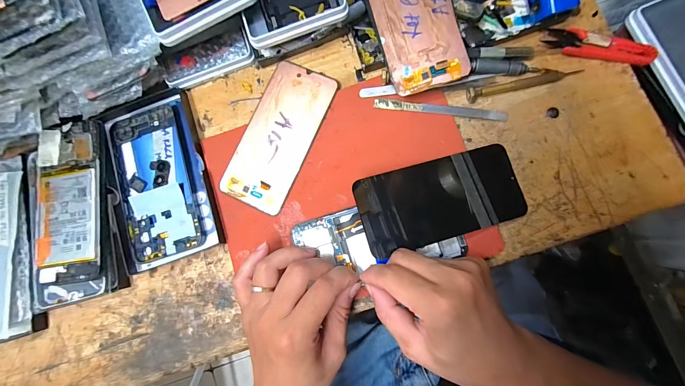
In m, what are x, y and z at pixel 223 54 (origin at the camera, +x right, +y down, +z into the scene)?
(-0.125, -0.145, 0.322)

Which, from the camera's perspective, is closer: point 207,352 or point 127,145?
point 207,352

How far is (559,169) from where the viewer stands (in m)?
0.286

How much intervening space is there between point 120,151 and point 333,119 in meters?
0.234

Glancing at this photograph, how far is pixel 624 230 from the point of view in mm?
422

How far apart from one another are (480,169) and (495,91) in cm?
23.0

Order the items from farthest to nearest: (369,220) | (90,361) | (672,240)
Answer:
(369,220) > (672,240) > (90,361)

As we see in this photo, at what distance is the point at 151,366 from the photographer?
30.3 cm

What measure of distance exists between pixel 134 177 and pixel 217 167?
95 mm

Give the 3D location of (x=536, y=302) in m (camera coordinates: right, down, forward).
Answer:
(0.279, 0.157, 0.442)

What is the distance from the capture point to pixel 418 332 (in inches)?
9.27

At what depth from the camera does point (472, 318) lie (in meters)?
0.210

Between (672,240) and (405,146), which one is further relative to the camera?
(672,240)

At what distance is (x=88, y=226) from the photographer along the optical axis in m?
0.301

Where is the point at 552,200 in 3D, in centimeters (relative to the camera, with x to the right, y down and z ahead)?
(19.4, 0.7, 28.3)

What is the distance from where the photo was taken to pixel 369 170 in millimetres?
300

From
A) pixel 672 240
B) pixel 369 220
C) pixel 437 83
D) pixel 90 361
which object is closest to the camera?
pixel 437 83

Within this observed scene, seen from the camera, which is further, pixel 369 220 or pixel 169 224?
pixel 369 220

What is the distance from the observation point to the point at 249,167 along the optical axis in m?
0.313

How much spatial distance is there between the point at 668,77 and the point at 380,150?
26.7 centimetres

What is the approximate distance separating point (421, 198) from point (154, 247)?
831 mm

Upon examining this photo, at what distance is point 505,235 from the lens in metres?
0.284

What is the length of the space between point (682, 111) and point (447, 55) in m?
0.218
